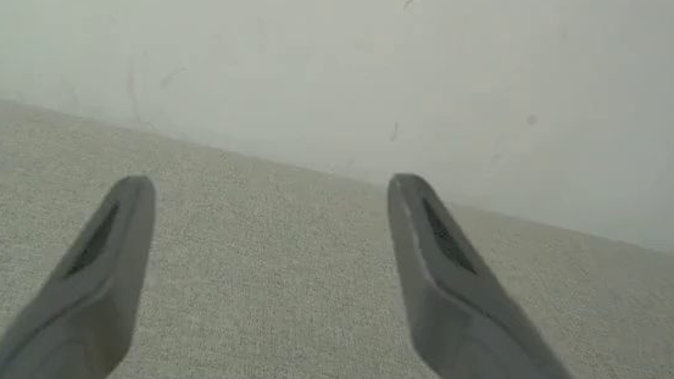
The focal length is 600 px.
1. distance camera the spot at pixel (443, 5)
20.9 in
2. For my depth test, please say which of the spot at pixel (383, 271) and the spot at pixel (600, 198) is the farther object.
the spot at pixel (600, 198)
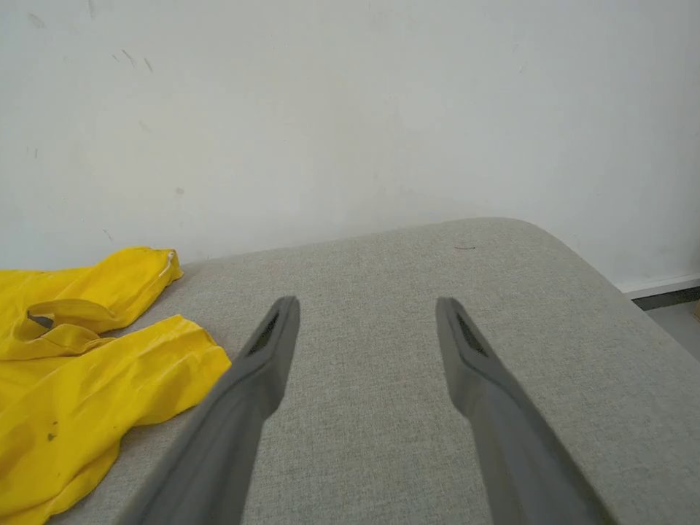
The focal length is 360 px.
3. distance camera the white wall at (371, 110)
17.6 in
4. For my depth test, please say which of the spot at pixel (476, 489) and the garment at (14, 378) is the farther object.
the garment at (14, 378)
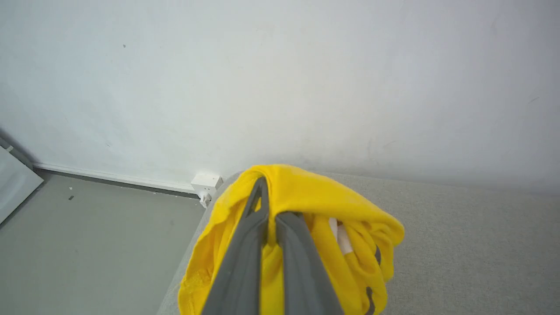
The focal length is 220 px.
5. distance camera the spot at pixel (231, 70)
17.6 in
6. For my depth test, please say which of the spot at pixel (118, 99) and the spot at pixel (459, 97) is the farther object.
the spot at pixel (118, 99)
